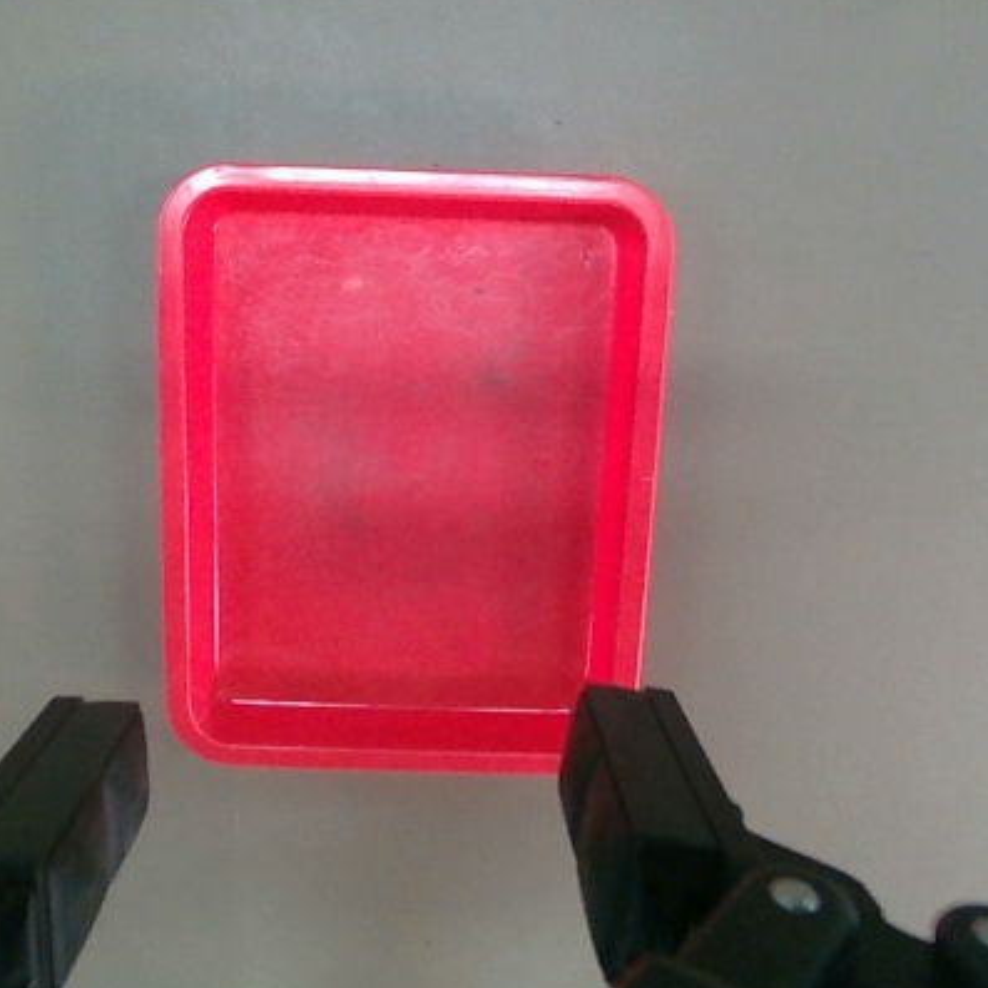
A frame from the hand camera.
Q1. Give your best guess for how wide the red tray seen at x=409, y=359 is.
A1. 26.2 centimetres

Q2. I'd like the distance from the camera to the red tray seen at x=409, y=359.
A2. 52.9 centimetres

